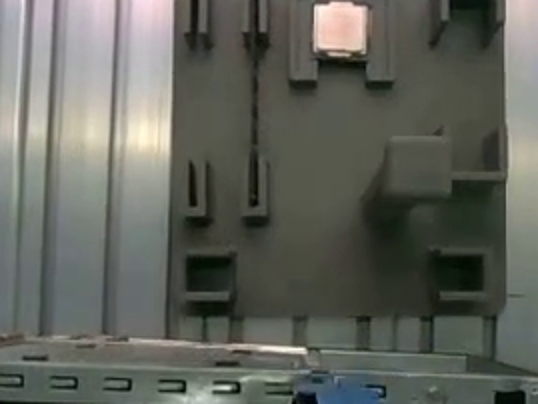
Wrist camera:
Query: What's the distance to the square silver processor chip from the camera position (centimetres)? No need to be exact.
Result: 49 centimetres
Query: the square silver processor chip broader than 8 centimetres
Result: no
